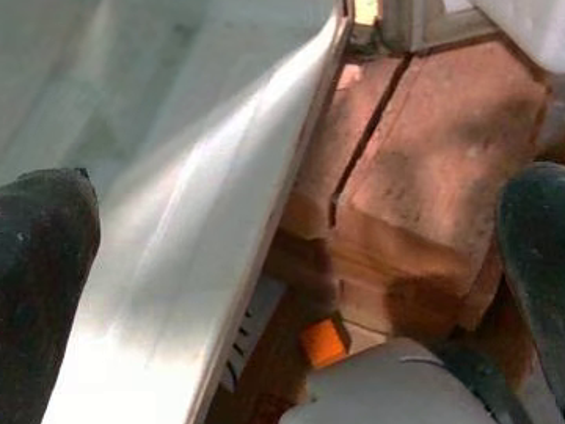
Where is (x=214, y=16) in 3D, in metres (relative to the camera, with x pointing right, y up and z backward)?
(-0.044, 0.127, -0.402)

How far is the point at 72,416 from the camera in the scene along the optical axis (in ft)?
0.961

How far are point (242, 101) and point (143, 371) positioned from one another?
16.4cm

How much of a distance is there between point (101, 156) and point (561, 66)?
24.7 cm

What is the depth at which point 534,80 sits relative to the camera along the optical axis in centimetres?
42.6

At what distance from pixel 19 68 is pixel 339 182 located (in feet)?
0.678

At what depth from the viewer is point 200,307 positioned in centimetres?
31.7

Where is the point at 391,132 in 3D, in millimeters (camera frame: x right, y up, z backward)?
(72, 53, -420)

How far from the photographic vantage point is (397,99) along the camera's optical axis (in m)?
0.429

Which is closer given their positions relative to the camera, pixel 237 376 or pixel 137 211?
pixel 137 211

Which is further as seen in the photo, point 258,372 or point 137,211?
point 258,372

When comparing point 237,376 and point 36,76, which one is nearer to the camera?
point 36,76

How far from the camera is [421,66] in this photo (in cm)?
43.7

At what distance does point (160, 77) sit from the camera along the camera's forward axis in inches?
15.01

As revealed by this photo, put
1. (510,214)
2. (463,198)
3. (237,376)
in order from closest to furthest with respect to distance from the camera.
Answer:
(510,214) → (463,198) → (237,376)

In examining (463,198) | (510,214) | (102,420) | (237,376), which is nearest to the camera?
(510,214)

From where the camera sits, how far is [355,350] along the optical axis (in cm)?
56.6

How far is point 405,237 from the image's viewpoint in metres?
0.398

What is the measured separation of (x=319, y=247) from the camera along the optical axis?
473 millimetres

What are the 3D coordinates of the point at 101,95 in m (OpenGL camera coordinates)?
(-0.098, 0.063, -0.336)

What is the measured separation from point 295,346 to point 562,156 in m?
0.278

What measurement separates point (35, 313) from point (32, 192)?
0.055ft

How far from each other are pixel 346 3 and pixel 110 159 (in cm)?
17.5
